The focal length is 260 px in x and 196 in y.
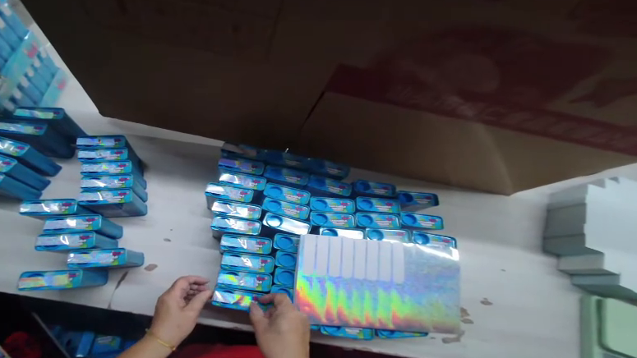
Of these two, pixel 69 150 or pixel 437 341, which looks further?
pixel 437 341

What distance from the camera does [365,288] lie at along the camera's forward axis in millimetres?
391

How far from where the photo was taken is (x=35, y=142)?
1.195ft

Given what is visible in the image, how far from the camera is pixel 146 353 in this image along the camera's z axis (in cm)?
21.1

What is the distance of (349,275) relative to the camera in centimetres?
39.3

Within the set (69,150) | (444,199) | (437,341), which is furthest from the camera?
(444,199)

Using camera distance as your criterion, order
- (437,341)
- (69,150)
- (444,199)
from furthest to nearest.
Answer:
1. (444,199)
2. (437,341)
3. (69,150)

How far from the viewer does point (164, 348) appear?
0.226 m

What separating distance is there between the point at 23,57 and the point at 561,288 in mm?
1237

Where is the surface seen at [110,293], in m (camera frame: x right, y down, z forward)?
(-0.351, 0.257, 0.328)

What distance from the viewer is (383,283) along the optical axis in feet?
1.325

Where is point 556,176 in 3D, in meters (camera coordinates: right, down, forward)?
(0.509, 0.008, 0.764)

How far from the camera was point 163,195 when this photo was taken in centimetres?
46.3

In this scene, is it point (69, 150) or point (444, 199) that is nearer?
point (69, 150)

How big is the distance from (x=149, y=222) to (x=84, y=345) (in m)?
0.598

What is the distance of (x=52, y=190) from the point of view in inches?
14.84

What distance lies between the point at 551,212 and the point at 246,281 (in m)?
0.791

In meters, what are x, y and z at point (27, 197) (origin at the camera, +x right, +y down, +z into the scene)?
(-0.520, 0.036, 0.338)

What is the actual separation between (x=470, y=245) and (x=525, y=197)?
0.242m

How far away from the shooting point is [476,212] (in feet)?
2.334

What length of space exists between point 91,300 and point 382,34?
64.1 centimetres

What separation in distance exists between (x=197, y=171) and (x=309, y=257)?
1.120ft
